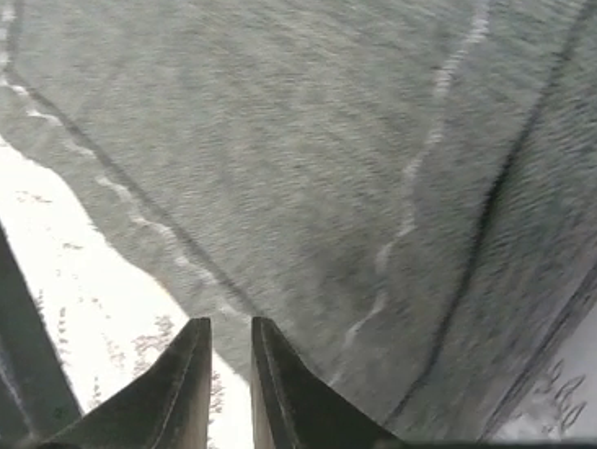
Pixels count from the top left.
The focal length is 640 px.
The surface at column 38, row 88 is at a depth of 23.7 centimetres.
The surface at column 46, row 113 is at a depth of 23.7 centimetres.
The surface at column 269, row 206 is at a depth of 17.8 centimetres.
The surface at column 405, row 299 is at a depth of 15.2 centimetres.
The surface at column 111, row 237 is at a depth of 23.0 centimetres.
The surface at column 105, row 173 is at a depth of 22.4 centimetres.
